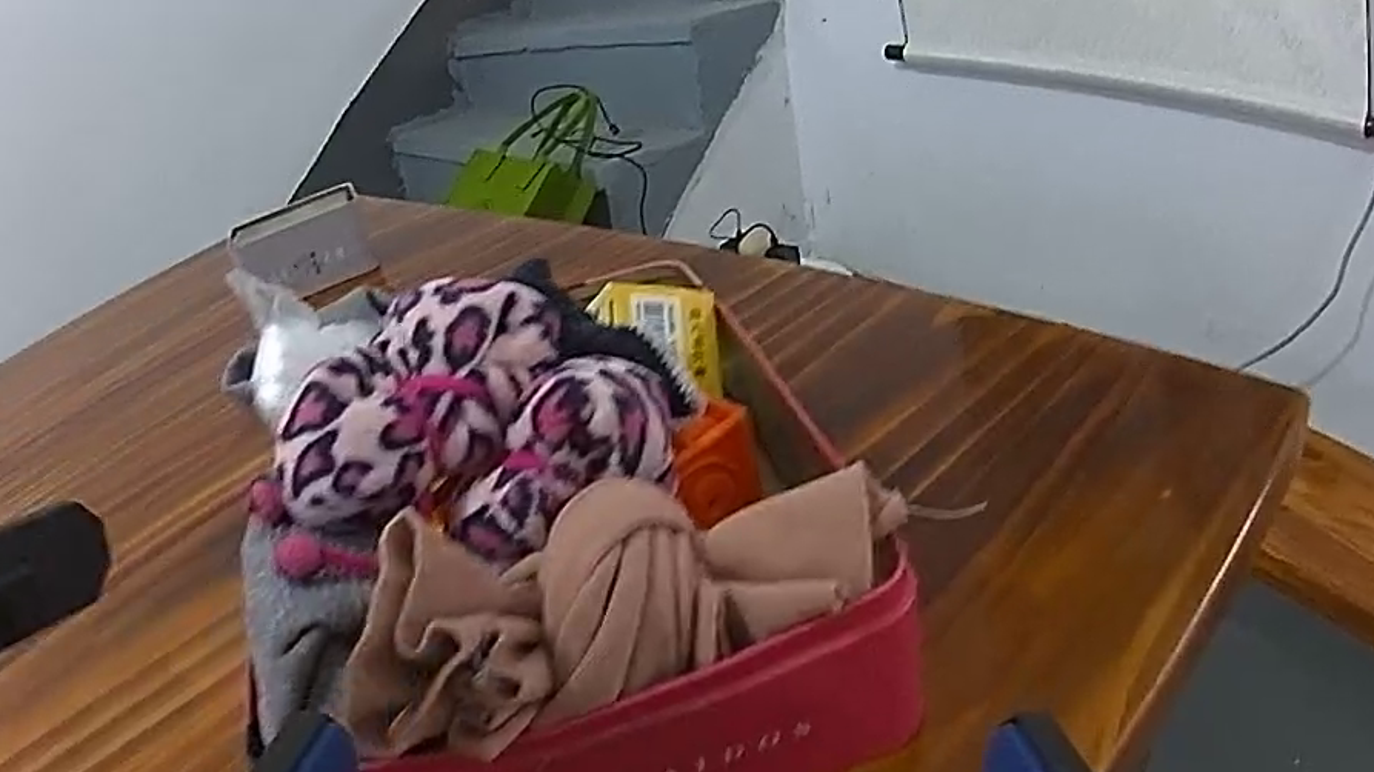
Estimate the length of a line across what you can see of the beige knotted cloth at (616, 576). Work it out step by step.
Actual size: about 5.0 cm
Edge pixels: (600, 479), (636, 690)
Apparent size = sqrt((636 - 600)^2 + (690 - 479)^2) = 214 px
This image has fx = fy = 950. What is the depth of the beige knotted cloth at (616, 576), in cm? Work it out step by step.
Distance from the camera = focal length * actual size / apparent size = 950 * 5.0 / 214 = 22.2 cm
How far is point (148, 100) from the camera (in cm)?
171.1
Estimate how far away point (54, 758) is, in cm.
30.5
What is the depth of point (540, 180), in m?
1.402
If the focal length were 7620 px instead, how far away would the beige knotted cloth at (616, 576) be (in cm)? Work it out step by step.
Distance from the camera = focal length * actual size / apparent size = 7620 * 5.0 / 214 = 178.0 cm
